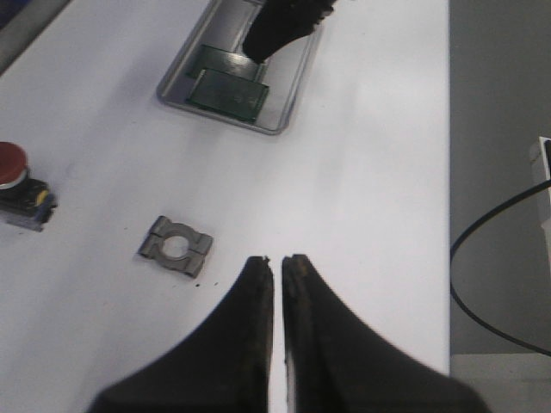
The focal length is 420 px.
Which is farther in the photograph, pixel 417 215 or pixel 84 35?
pixel 84 35

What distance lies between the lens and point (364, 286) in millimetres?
371

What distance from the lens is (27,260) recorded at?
1.130 feet

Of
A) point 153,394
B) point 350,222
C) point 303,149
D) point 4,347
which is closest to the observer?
point 153,394

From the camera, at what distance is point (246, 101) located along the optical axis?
0.48 m

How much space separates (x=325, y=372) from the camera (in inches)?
2.53

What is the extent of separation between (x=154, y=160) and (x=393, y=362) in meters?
0.38

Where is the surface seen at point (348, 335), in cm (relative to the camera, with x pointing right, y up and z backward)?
(1.3, -2.6, -7.5)

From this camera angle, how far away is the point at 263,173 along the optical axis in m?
0.43

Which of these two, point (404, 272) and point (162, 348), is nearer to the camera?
point (162, 348)

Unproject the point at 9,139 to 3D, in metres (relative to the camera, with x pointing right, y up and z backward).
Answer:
(-0.257, 0.046, -0.409)

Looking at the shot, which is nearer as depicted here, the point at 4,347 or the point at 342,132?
the point at 4,347

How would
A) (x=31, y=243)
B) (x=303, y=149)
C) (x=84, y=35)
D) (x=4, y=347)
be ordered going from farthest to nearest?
(x=84, y=35)
(x=303, y=149)
(x=31, y=243)
(x=4, y=347)

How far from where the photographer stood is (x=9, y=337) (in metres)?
0.31

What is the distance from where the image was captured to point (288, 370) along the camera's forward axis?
0.10m

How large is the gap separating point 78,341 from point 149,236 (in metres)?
0.09

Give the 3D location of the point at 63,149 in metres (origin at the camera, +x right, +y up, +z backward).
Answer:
(-0.206, 0.037, -0.411)

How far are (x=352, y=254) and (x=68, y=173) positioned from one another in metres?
0.27

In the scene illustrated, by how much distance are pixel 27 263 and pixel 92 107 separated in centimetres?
17.9

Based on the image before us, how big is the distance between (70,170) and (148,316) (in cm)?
16.3

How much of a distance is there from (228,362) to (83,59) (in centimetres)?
50.1

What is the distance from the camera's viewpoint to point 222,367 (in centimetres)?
6.2

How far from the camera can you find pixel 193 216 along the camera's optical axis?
0.39 m
